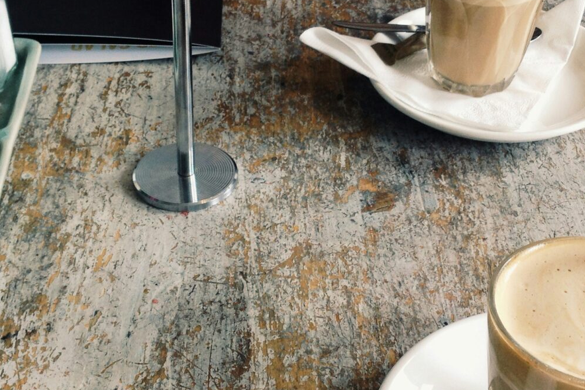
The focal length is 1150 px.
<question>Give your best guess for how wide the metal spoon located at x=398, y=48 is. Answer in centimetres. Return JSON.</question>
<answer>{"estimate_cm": 2.4}</answer>
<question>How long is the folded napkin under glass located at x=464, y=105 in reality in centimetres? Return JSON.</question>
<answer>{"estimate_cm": 15.7}</answer>
